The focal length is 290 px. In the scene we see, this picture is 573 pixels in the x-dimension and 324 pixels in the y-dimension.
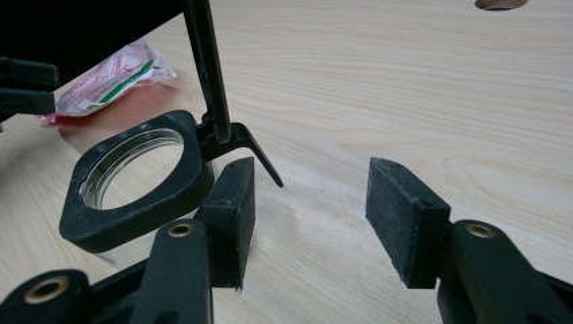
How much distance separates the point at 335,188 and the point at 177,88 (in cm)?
26.6

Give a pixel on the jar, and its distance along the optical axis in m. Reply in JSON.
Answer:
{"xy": [131, 177], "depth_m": 0.278}

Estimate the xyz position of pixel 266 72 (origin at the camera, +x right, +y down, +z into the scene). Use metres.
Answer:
(-0.023, -0.107, 0.350)

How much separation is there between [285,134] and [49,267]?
21.8 centimetres

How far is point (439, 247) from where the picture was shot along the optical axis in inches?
2.84

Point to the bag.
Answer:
[111, 77]

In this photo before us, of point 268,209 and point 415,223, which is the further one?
point 268,209

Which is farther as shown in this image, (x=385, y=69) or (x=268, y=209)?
(x=385, y=69)

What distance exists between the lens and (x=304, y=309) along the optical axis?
0.162m

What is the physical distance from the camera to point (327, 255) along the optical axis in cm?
18.0

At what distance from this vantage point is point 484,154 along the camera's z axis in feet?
0.657

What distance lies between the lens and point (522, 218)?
166 mm

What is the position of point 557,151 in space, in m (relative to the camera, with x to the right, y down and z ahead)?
(0.175, -0.006, 0.189)

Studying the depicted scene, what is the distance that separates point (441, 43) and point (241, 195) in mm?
312

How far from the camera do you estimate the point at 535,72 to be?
0.792 ft

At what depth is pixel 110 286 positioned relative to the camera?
0.061 m

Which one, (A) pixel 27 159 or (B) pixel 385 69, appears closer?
(B) pixel 385 69

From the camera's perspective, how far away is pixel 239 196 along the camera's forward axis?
0.077 meters

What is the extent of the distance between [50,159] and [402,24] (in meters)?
0.440
